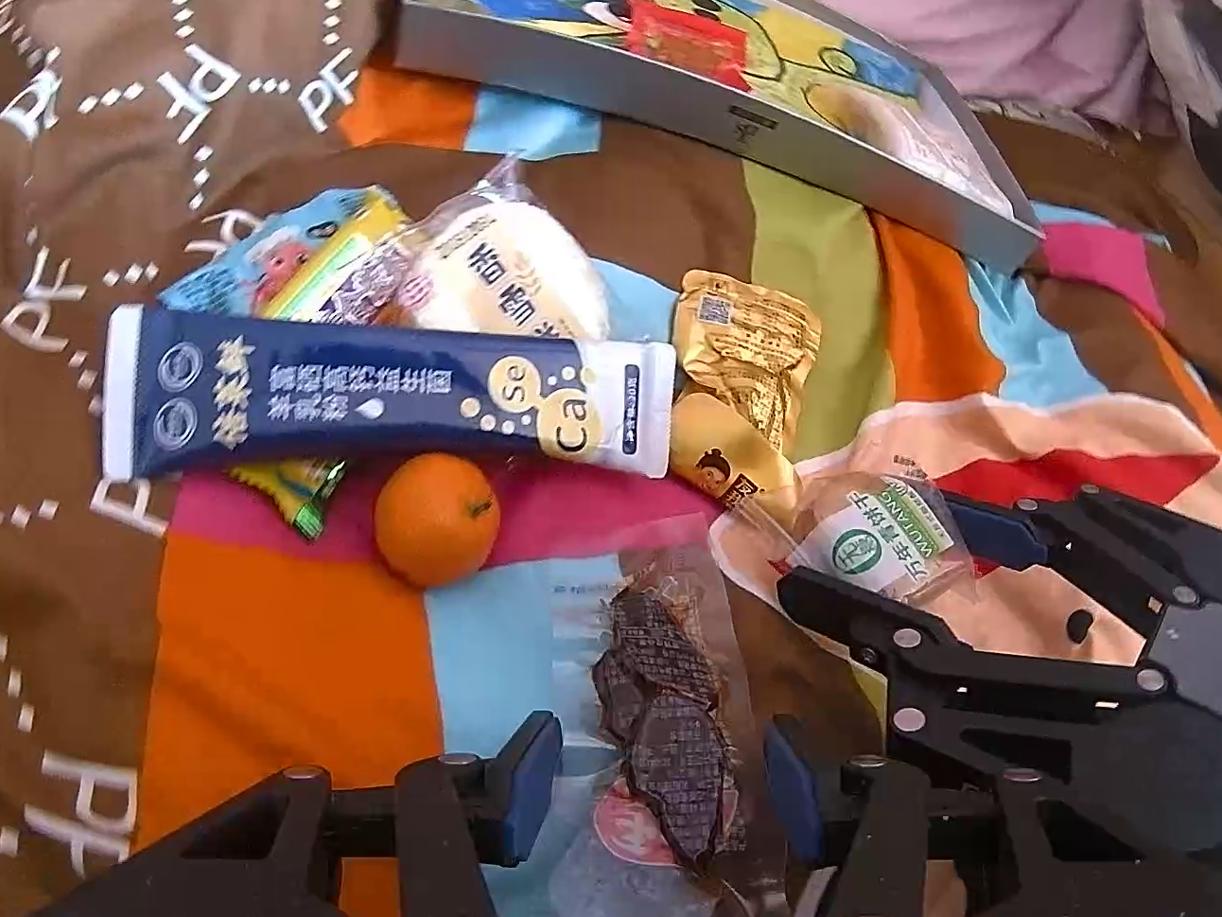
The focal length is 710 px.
**Question:** Hey, how wide's the small mandarin (centimetres)? Digits only.
**Answer:** 3.6

**Question:** Which of the long navy-and-white milk powder sachet and the crinkled gold foil packet is at the greater distance from the camera?
**Answer:** crinkled gold foil packet

**Question:** The small mandarin located at (437, 519) to the wrapped rice cracker located at (505, 275), how far (centimetres)? Digits only.
**Answer:** 8.3

